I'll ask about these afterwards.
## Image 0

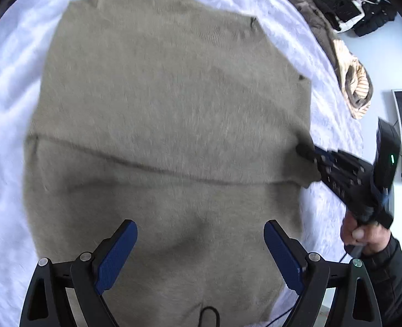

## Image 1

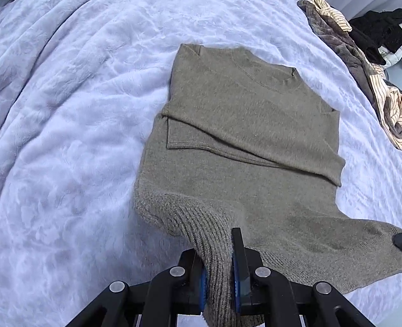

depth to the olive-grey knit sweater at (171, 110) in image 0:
17.5 centimeters.
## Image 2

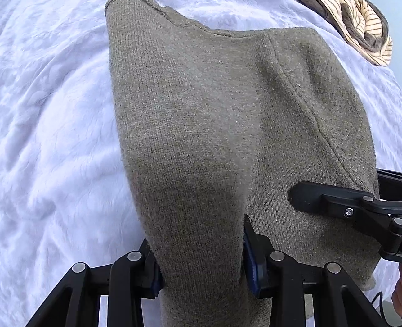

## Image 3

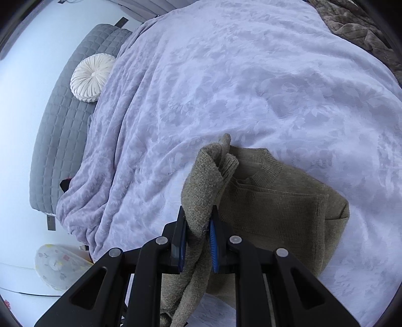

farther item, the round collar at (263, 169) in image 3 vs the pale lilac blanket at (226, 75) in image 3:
The pale lilac blanket.
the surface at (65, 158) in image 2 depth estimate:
23.8 centimeters.
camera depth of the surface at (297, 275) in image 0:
5.9 centimeters.
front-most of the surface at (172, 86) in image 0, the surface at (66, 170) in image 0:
The surface at (66, 170) in image 0.
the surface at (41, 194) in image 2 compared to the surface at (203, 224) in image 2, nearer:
The surface at (203, 224) in image 2.
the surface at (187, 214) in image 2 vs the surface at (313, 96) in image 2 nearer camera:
The surface at (187, 214) in image 2.
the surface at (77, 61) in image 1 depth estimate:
30.5 centimeters.
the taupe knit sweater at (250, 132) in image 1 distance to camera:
38.5 centimeters.
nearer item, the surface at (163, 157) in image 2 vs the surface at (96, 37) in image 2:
The surface at (163, 157) in image 2.
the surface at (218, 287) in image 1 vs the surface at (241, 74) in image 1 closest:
The surface at (218, 287) in image 1.
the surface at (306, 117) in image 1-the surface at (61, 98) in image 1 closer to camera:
The surface at (61, 98) in image 1.
